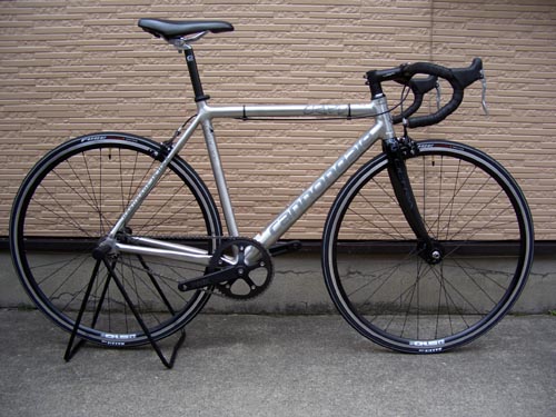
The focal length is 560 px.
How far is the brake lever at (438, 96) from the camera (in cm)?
184.3
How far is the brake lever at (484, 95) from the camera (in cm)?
145.0
